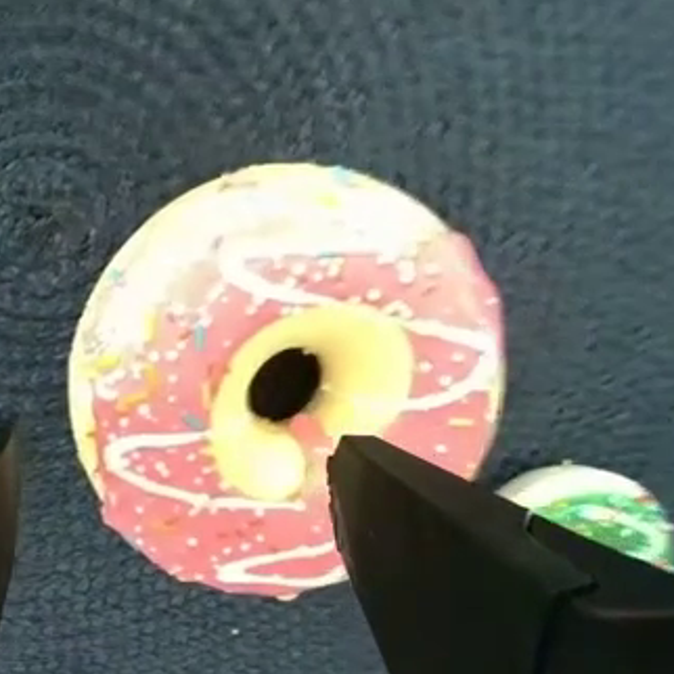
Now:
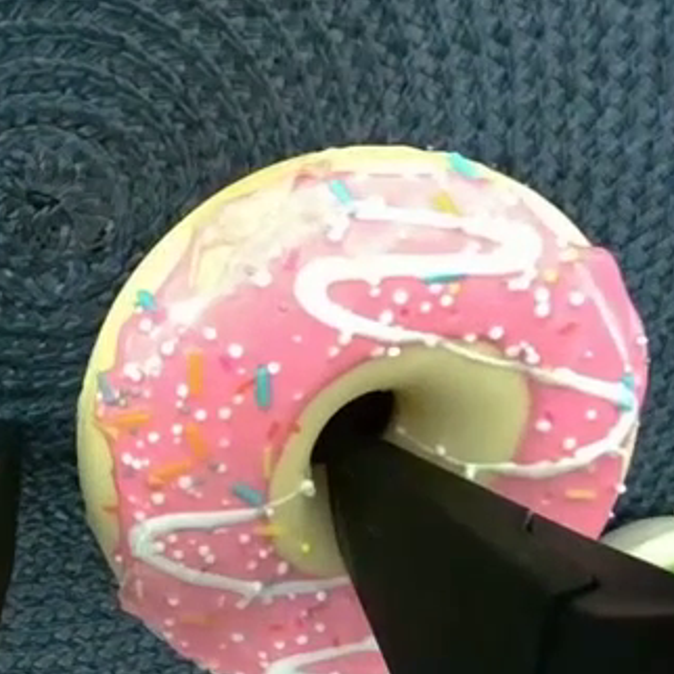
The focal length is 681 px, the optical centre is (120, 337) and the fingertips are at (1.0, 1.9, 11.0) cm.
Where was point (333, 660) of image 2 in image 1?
[273, 564]
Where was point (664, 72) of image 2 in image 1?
[520, 109]
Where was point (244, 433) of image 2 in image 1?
[187, 371]
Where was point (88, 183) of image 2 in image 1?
[75, 200]
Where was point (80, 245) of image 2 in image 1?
[70, 248]
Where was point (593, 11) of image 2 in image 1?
[458, 64]
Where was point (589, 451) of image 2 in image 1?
[461, 387]
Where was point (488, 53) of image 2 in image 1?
[379, 96]
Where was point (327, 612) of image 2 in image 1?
[264, 526]
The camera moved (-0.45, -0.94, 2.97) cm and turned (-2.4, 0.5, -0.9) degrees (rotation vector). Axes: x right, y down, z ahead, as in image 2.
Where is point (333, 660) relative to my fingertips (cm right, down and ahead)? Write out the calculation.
Match in image 1: (273, 564)
Lens distortion: small
Without the rotation = (273, 564) rotated by (2.4, -0.5, 0.9) degrees = (262, 535)
Shift in y = 535 - 660 = -125 px
Pixels from centre = 535 - 337 = 198 px
Depth = (focal length * move down - pixels from centre * move ahead) / shift = (681 * (-0.94) - 198 * 2.97) / (-125) = (-640.14 - 588.06) / (-125) = -1228.2 / (-125) = 9.8 cm
Right of the camera = (x - centre x) * depth / focal length = (333 - 120) * 9.8 / 681 = 3.1 cm
Down from the camera = (y - centre y) * depth / focal length = (660 - 337) * 9.8 / 681 = 4.6 cm
From the fingertips = (right, down, depth) - fingertips = (3.1, 4.6, 9.8) - (1.0, 1.9, 11.0) = (2.1, 2.7, -1.2) cm
Would closing now pinch that exact spot? no
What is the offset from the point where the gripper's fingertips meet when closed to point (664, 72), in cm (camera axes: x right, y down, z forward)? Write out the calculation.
Match in image 1: (520, 109)
Lens distortion: small
Without the rotation = (520, 109) rotated by (2.4, -0.5, 0.9) degrees = (522, 84)
Shift in x = 522 - 664 = -142 px
Pixels from centre = 522 - 120 = 402 px
Depth = (focal length * move right - pixels from centre * move ahead) / shift = (681 * (-0.45) - 402 * 2.97) / (-142) = (-306.45 - 1193.94) / (-142) = -1500.39 / (-142) = 10.6 cm
Right of the camera: about 8.6 cm
Down from the camera: about -4.2 cm
From the fingertips = (right, down, depth) - fingertips = (8.6, -4.2, 10.6) - (1.0, 1.9, 11.0) = (7.6, -6.1, -0.4) cm
Would closing now pinch that exact spot? no
